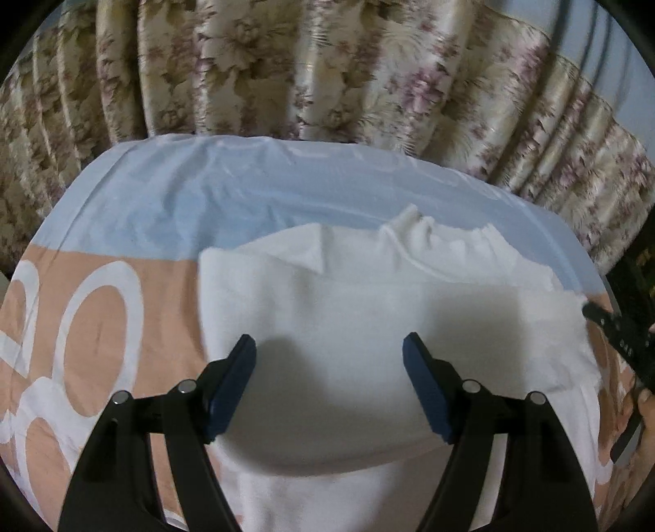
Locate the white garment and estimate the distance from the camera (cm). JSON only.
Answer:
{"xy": [369, 311], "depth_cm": 17.5}

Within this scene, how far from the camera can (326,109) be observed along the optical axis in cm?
46.9

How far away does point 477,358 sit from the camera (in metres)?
0.16

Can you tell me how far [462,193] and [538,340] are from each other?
9.34 inches

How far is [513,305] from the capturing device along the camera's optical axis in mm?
206

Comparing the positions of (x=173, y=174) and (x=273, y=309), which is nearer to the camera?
(x=273, y=309)

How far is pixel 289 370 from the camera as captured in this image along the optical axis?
138 mm

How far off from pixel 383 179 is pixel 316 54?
309 millimetres

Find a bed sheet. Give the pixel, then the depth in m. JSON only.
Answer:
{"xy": [135, 213], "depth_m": 0.196}

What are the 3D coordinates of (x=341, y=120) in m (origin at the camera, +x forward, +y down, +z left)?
(0.518, -0.347, -0.032)

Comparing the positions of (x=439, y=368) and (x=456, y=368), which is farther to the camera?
(x=456, y=368)

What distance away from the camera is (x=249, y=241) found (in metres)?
0.20

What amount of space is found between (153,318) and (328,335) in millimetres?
125

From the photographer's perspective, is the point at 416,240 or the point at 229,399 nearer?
the point at 229,399

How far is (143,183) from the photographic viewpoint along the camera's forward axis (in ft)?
0.72

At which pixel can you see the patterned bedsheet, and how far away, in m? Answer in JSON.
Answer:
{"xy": [123, 229], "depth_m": 0.183}

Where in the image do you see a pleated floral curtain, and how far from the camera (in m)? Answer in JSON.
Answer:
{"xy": [287, 70], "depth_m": 0.425}

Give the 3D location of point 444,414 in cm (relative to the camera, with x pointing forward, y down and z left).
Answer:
(6.5, 4.8, -3.8)

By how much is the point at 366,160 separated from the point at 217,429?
33.9 centimetres

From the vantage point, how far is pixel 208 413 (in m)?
0.06

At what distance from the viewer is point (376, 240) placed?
21.9cm
